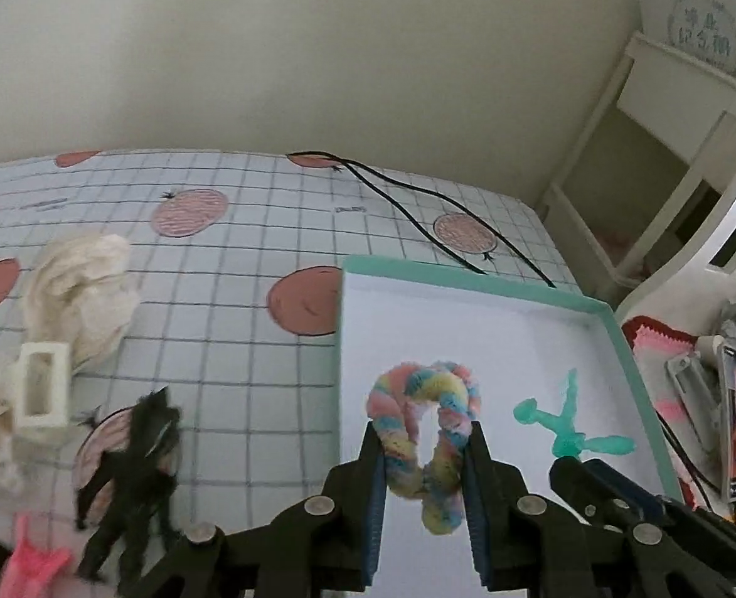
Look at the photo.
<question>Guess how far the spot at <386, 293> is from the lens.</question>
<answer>about 0.271 m</answer>
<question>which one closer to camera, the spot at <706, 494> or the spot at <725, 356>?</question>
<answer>the spot at <706, 494></answer>
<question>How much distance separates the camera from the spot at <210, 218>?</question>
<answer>about 0.301 m</answer>
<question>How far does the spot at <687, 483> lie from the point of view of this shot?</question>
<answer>about 0.214 m</answer>
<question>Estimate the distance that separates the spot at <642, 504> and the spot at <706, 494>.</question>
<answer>about 0.245 m</answer>
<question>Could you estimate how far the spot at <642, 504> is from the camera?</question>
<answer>about 0.110 m</answer>
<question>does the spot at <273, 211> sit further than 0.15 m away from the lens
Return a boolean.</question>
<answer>true</answer>
